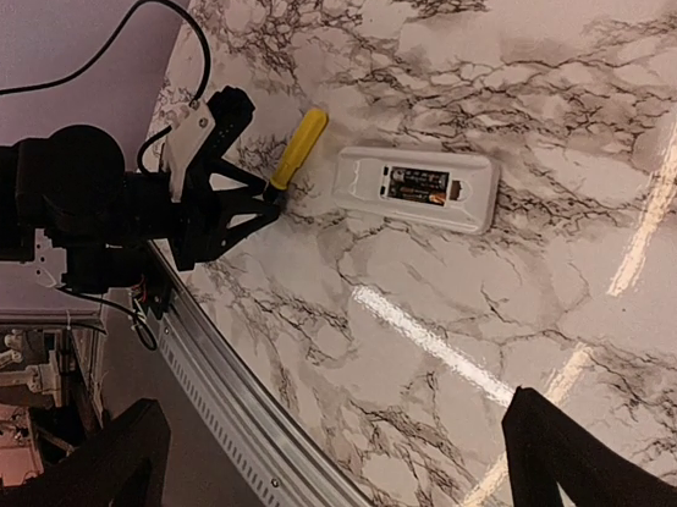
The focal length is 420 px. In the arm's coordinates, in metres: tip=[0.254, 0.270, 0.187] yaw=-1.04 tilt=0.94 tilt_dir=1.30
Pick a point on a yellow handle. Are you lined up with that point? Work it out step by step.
Yellow handle: at (315, 121)
Spot straight below the gripper: (543, 330)
Error right in the picture ≈ -0.178 m
Error up in the picture ≈ 0.168 m
Picture right, in the arm's axes = (cos(yaw), sin(yaw)) = (cos(-1.04), sin(-1.04)) = (0.506, -0.862)
Picture up, in the arm's axes = (-sin(yaw), cos(yaw)) = (0.862, 0.506)
Move = error right × picture right + error up × picture up = -0.178 × (0.506, -0.862) + 0.168 × (0.862, 0.506) = (0.055, 0.238) m
Goal = tip + move = (0.254, 0.270) + (0.055, 0.238) = (0.309, 0.508) m
Length of the move = √(0.055² + 0.238²) = 0.244 m
Lined up (within 0.02 m)? 0.244 ≥ 0.02, so no
